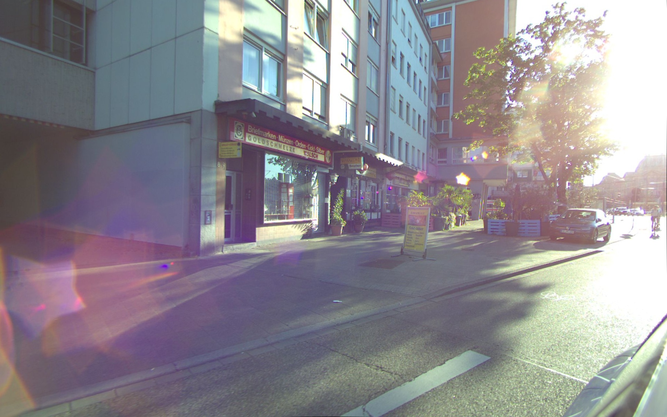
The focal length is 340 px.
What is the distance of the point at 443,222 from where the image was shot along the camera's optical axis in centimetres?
1945

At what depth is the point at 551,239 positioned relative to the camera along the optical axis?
15.4m

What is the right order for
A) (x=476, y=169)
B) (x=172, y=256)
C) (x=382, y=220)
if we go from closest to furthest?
(x=172, y=256), (x=382, y=220), (x=476, y=169)

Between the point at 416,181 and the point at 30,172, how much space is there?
24.4m

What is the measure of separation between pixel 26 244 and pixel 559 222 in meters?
19.8

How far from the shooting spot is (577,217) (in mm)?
15625

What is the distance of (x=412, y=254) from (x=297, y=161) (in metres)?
5.79

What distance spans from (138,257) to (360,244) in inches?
264

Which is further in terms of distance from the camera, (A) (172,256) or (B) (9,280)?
(A) (172,256)

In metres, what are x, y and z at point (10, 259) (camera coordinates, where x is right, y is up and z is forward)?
(-7.09, -1.17, 7.69)

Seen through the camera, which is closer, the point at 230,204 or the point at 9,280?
the point at 9,280

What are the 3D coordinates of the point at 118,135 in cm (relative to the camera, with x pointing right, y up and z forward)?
(-634, 201, 1041)

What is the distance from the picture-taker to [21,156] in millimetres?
14372

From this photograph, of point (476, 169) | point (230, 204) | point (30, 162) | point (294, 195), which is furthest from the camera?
point (476, 169)

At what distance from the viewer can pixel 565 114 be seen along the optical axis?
823 inches

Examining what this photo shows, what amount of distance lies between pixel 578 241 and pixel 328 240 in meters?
10.9

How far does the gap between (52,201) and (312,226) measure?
975 centimetres

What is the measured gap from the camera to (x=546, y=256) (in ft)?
32.6

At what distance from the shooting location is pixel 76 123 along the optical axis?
1128 centimetres

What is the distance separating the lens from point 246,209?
1090 centimetres

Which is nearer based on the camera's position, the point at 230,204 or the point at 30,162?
the point at 230,204

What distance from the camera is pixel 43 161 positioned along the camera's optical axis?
13.2m

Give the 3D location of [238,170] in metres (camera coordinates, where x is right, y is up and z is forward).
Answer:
(-2.83, 1.02, 10.81)
